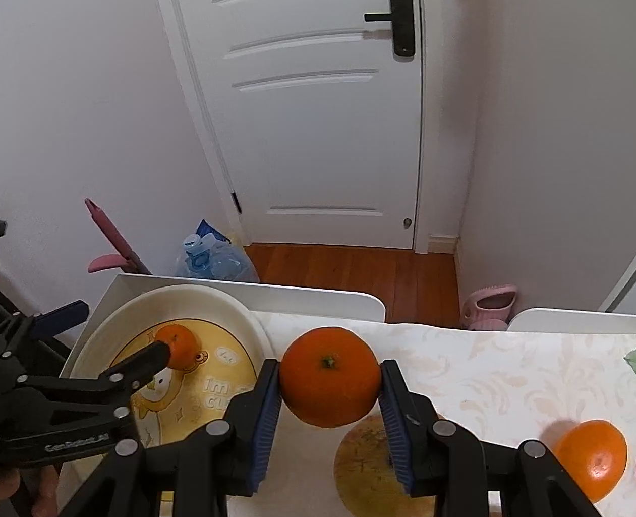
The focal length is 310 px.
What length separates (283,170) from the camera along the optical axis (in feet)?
3.803

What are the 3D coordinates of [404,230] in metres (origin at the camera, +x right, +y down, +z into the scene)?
(0.357, -0.119, 1.252)

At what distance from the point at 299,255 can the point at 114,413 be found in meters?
1.284

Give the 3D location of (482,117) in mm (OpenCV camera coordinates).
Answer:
(496, -450, 786)

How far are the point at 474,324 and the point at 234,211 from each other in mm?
1088

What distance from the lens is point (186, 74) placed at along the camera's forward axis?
0.881m

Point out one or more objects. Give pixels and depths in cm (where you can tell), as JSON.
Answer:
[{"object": "floral cloth", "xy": [504, 381], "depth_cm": 18.6}, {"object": "plate", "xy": [100, 336], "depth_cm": 22.8}, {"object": "yellowish apple", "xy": [378, 482], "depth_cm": 11.4}, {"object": "water jug", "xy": [216, 260]}]

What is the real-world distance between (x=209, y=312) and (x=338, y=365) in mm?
182

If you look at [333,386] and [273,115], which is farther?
[273,115]

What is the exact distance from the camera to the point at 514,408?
170 mm

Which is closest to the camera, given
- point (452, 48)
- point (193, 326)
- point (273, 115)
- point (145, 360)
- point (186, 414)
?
point (145, 360)

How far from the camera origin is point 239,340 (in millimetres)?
234

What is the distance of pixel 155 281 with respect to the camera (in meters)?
0.265

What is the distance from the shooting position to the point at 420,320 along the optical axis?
3.533 ft

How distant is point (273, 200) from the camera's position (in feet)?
4.181

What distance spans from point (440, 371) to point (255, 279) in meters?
0.766

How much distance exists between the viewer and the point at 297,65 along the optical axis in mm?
846

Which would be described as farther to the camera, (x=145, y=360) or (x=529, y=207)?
(x=529, y=207)
